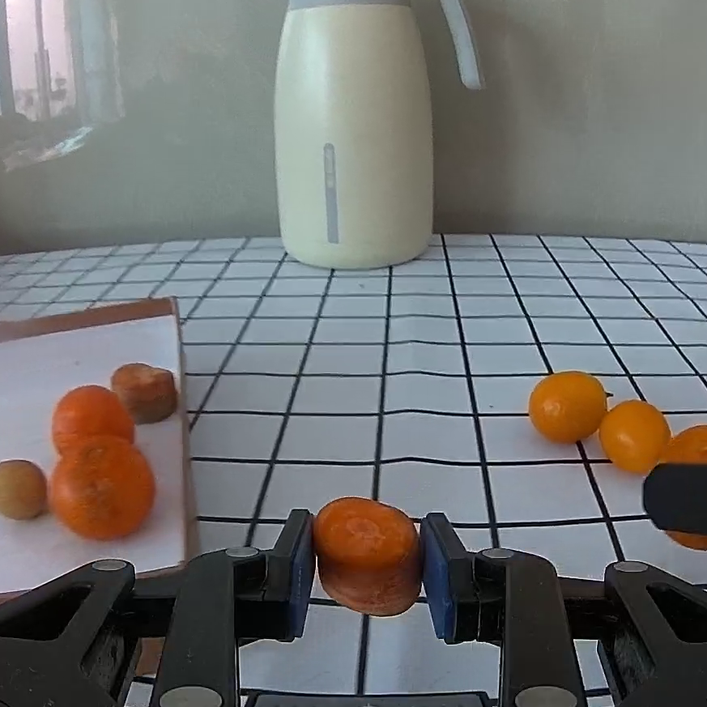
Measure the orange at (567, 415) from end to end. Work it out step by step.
True size ≈ 3.2 cm
Endpoints: (567, 371), (567, 443)
Size in the image = 443 - 371 = 72 px
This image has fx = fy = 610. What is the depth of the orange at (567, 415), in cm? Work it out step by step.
Depth = focal length * true size / size in the image = 610 * 3.2 / 72 = 27.1 cm
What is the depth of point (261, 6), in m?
0.502
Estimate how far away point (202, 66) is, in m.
0.532
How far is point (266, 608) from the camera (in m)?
0.099
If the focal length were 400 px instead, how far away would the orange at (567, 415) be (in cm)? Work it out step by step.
Depth = focal length * true size / size in the image = 400 * 3.2 / 72 = 17.8 cm
